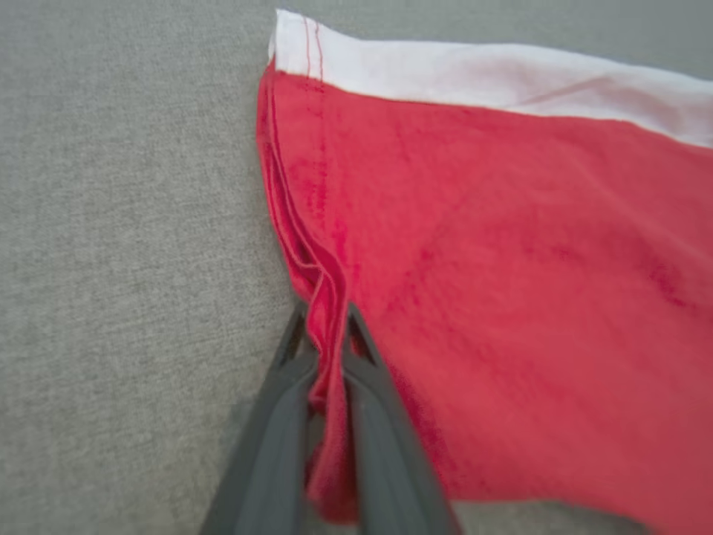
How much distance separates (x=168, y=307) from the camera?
98 millimetres

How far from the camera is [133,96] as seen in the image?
0.134 meters

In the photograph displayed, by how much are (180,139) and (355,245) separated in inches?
2.95

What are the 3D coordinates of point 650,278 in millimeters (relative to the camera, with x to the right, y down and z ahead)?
(97, 4, 122)

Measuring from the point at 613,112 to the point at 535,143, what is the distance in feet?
0.137

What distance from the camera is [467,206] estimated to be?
0.126 metres

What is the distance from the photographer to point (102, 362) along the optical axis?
0.088 metres

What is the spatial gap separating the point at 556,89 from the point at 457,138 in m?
0.051

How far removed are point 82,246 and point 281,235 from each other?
58 millimetres

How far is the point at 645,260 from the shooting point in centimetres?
12.3

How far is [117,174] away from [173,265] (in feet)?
0.133

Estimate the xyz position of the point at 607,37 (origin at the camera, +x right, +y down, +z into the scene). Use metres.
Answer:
(0.157, -0.144, 0.233)

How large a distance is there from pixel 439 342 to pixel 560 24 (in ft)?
0.768

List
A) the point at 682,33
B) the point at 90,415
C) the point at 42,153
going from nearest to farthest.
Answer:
the point at 90,415, the point at 42,153, the point at 682,33

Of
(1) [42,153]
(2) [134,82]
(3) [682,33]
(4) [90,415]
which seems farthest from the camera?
(3) [682,33]

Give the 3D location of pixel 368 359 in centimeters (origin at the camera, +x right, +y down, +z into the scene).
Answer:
(0.3, 2.2, 8.6)

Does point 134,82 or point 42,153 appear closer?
point 42,153

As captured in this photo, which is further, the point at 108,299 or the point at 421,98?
the point at 421,98

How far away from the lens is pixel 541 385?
9.9cm

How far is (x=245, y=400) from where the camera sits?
0.300 feet

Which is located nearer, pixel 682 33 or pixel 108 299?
pixel 108 299

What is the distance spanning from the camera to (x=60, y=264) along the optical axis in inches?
3.85

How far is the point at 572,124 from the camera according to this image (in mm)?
152
